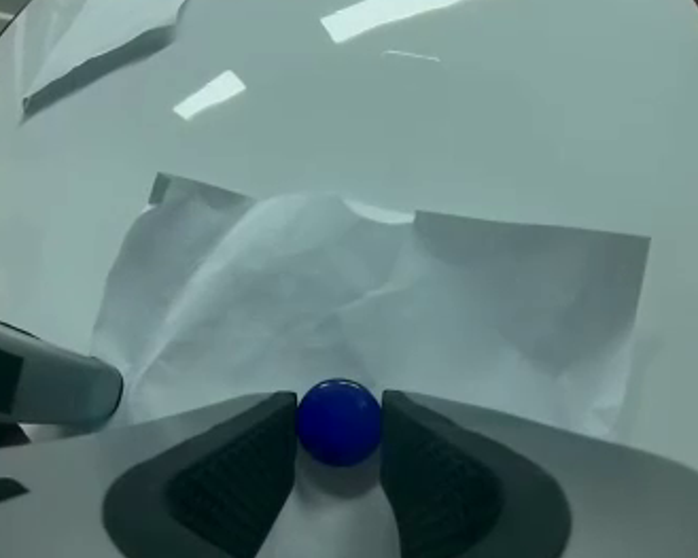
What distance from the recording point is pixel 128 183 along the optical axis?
153 mm

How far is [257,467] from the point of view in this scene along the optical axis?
8.8 centimetres

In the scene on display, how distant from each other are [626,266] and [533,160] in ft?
0.19

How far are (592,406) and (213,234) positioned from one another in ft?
0.54

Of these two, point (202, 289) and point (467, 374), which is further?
point (202, 289)

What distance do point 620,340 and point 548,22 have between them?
184 millimetres

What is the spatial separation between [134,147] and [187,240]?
8.4 cm

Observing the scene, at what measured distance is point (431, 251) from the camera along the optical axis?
0.389 ft

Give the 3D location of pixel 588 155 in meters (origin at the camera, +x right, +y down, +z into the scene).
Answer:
(0.109, -0.052, 0.118)

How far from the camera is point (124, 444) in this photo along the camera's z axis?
129 millimetres

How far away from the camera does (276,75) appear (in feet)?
0.51

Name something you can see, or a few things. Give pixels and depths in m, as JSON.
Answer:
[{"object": "blue magnet", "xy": [340, 423], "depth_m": 0.116}]

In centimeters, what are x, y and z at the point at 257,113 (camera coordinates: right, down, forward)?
(-4.8, -8.5, 14.9)

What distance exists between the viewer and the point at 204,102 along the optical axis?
158mm

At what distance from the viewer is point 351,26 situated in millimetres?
157

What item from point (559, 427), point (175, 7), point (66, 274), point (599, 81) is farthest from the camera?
point (175, 7)

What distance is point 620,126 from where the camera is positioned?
118 mm
